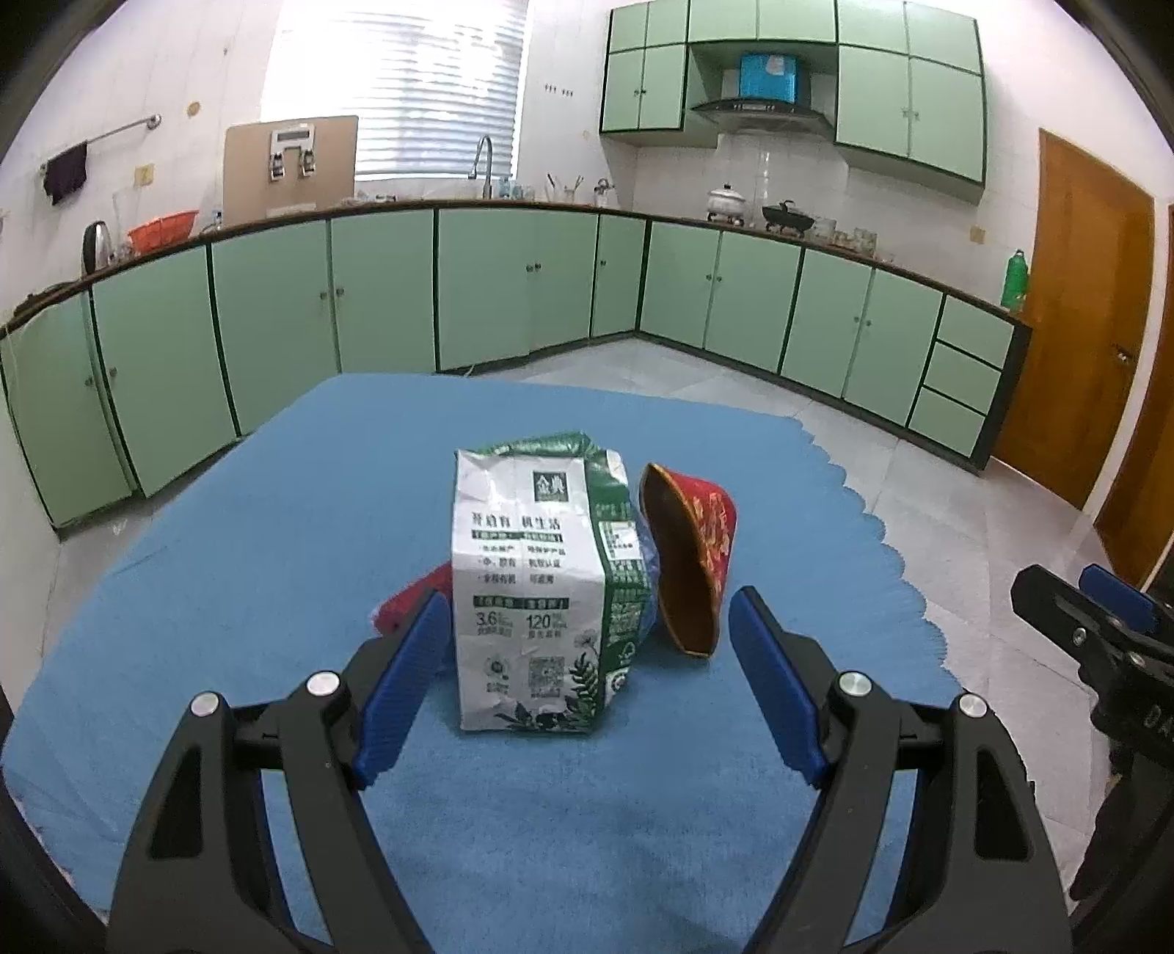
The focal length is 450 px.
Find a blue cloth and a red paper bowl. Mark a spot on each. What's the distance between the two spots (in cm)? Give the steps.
Blue cloth: at (294, 514), depth ~ 26.8 cm
Red paper bowl: at (694, 558), depth ~ 18.8 cm
Gap across the image ~ 25.4 cm
Depth gap = 26.8 - 18.8 = 8.0 cm
Straight-line distance = sqrt(gap across the image**2 + depth gap**2) = sqrt(25.4**2 + 8.0**2) = 26.6 cm
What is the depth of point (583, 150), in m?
2.286
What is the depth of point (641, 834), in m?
0.130
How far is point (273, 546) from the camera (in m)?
0.239
